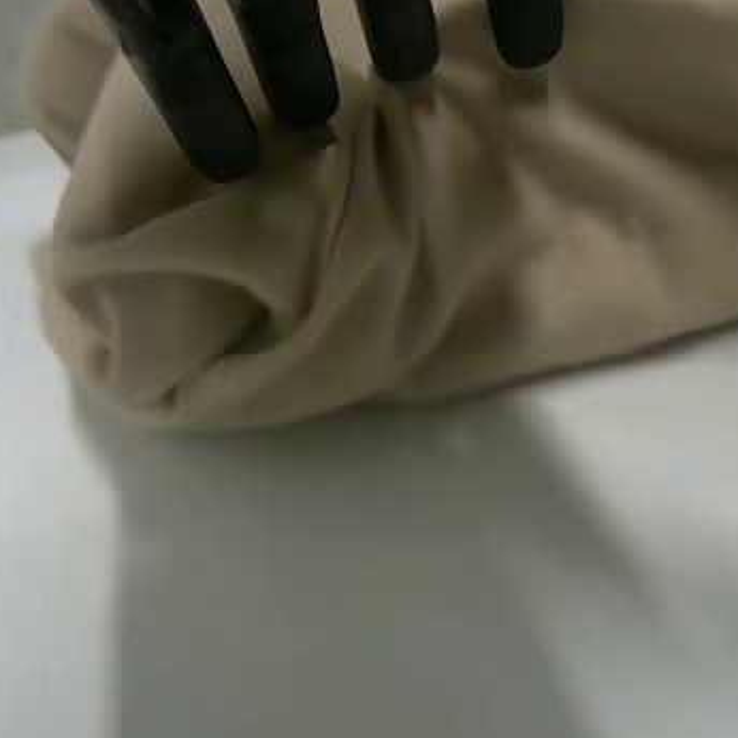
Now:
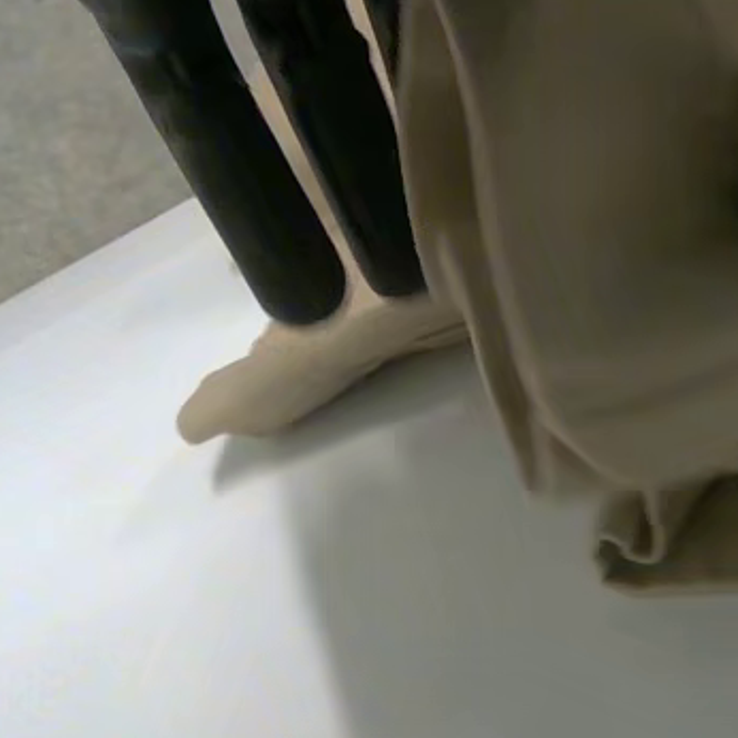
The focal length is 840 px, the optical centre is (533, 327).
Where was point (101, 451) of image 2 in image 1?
out of view
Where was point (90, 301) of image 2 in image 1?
out of view
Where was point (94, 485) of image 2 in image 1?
out of view
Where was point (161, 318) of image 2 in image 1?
out of view
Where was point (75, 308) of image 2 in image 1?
out of view
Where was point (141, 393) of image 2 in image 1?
out of view
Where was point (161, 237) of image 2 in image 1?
out of view
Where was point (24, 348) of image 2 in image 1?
out of view
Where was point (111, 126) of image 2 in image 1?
out of view
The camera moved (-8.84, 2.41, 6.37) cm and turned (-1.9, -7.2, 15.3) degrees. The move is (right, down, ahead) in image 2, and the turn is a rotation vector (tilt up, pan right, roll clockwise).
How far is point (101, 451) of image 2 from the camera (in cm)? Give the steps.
In image 1: out of view, so can't triangulate
Estimated depth ≈ 40.5 cm
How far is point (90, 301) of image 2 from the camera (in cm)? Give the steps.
In image 1: out of view, so can't triangulate
Estimated depth ≈ 52.7 cm
